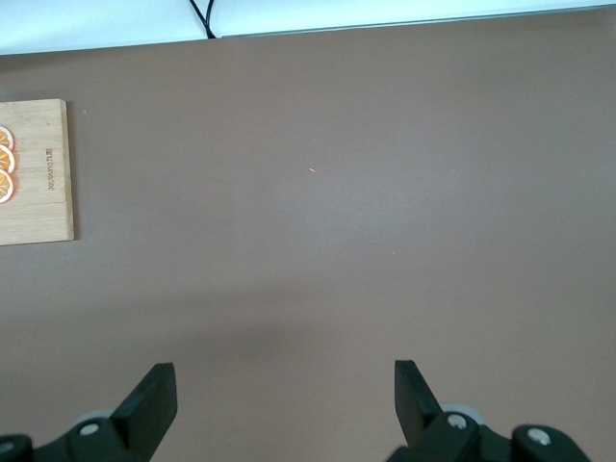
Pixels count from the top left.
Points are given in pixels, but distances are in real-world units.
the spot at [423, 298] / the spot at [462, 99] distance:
34.2 cm
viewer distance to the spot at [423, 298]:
62.0 cm
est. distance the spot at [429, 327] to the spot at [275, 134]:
41.4 cm
